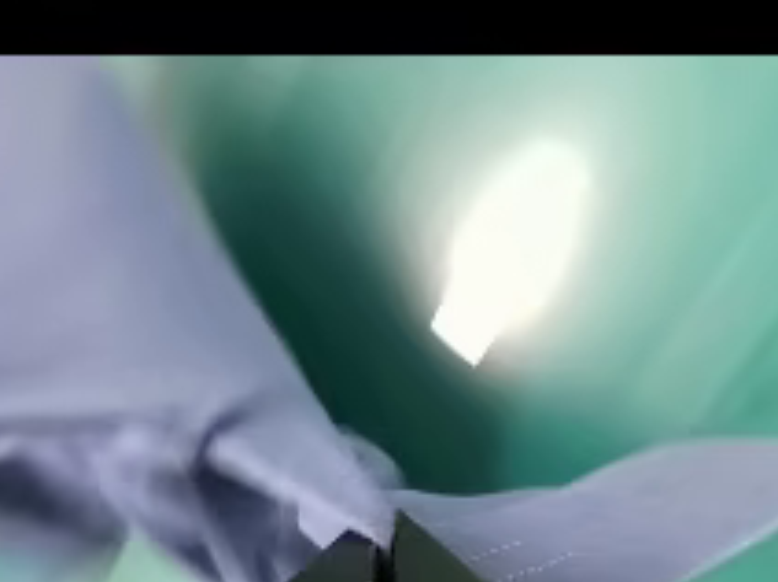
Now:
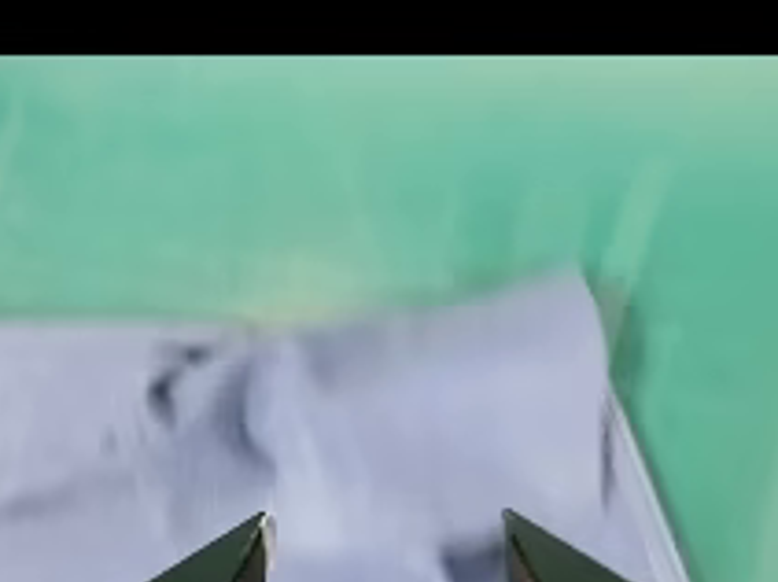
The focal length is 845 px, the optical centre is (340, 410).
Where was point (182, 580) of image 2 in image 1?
on the gripper
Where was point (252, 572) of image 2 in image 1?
on the gripper
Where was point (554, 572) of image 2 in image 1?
on the gripper
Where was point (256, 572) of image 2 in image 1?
on the gripper
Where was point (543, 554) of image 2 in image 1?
on the gripper
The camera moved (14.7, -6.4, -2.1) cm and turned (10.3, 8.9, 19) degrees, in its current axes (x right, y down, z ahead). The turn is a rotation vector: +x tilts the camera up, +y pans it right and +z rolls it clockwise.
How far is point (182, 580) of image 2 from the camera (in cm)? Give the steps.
In image 1: it moves with the camera, so can't triangulate
Estimated depth: about 13.3 cm
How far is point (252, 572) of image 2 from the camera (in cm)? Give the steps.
In image 1: it moves with the camera, so can't triangulate
Estimated depth: about 14.9 cm
